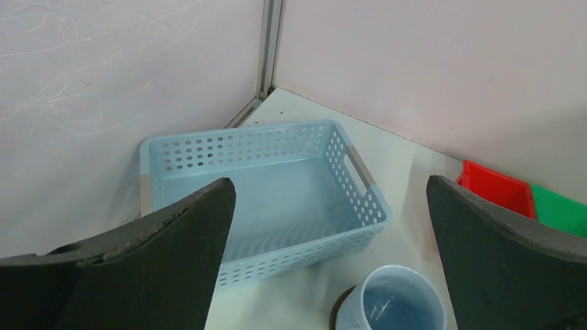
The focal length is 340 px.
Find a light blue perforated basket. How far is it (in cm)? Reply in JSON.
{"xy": [311, 214], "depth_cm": 52.7}
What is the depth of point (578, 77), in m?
0.551
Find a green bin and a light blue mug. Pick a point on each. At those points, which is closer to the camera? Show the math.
Green bin: at (568, 216), depth ~ 57.3 cm
Light blue mug: at (393, 302), depth ~ 40.9 cm
Comparison: 40.9 < 57.3
Answer: light blue mug
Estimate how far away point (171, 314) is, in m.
0.092
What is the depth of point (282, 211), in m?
0.520
